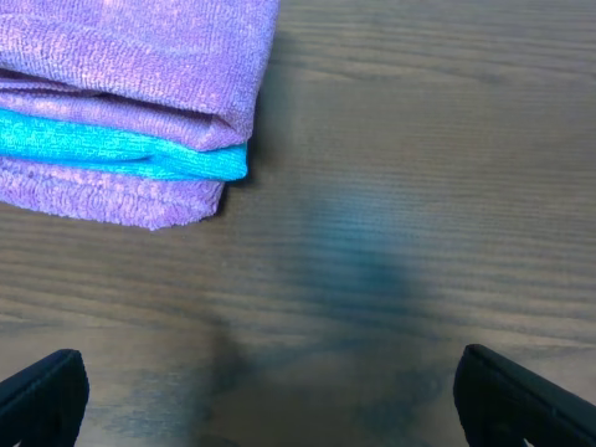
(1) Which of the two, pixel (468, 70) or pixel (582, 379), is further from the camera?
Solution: Pixel (468, 70) is deeper.
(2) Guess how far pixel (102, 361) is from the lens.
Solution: About 178 mm from the camera.
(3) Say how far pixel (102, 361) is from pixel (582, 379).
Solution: It's about 215 mm.
